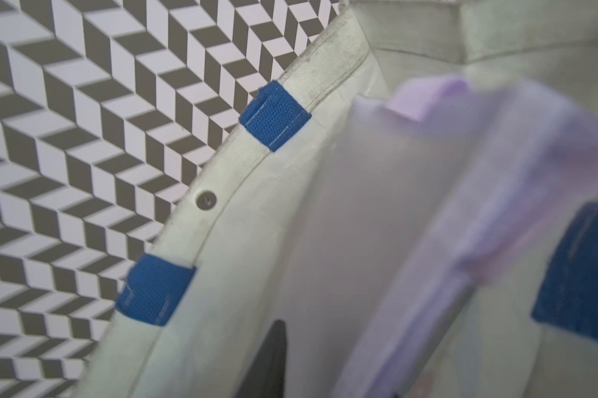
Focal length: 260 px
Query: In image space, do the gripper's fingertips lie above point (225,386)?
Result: yes
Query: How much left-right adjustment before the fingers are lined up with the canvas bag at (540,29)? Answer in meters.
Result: right by 0.087 m
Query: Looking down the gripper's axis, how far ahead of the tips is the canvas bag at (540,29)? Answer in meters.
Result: ~0.045 m
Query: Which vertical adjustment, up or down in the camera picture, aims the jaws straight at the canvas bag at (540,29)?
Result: up
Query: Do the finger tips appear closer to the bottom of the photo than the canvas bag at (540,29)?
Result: yes
